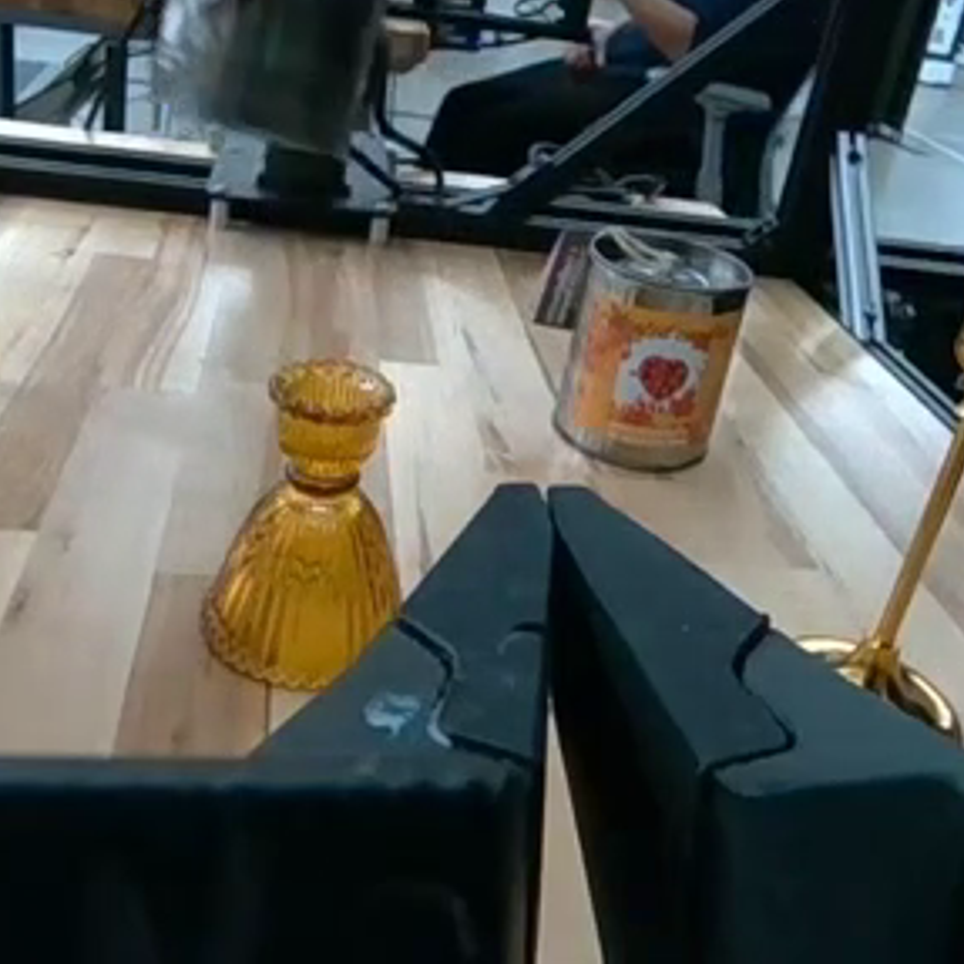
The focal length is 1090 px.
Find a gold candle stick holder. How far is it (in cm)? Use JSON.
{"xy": [310, 592], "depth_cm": 34.8}
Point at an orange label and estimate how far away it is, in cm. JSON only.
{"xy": [653, 354], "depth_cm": 48.8}
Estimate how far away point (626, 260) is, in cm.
50.5
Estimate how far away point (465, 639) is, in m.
0.073
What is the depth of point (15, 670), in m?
0.336
